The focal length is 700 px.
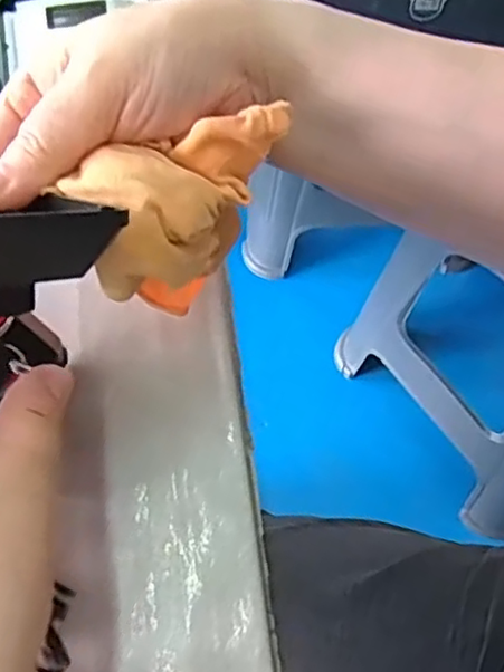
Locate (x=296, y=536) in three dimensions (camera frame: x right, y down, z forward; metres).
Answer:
(0.032, 0.147, 0.499)

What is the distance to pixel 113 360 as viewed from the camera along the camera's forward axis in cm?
30.7

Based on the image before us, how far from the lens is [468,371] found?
0.889 meters

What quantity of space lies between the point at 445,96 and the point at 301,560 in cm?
32.1

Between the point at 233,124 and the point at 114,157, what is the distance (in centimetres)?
4.2

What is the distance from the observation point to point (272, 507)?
3.470ft

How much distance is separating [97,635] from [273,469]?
0.834 meters

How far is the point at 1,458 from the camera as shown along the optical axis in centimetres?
17.9

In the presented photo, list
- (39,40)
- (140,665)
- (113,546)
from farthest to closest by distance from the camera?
(39,40) → (113,546) → (140,665)

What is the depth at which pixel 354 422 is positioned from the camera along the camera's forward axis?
111.1 cm

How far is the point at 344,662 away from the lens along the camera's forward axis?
432 millimetres

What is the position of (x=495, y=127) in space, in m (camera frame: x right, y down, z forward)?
(0.089, -0.074, 0.268)

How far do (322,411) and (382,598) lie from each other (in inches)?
26.88

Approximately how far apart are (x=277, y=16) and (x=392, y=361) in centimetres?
77.7

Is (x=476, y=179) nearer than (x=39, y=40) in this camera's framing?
Yes

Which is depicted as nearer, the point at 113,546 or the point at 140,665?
the point at 140,665

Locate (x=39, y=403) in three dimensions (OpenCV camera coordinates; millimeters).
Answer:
(-64, 21, 209)

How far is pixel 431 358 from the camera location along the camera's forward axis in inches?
36.60

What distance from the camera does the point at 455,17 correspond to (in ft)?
2.752

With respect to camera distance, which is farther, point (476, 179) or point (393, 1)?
point (393, 1)

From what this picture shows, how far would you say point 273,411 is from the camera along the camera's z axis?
1114 mm

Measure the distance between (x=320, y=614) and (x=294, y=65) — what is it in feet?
1.090

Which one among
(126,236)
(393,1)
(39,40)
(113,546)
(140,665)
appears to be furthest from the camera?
(393,1)
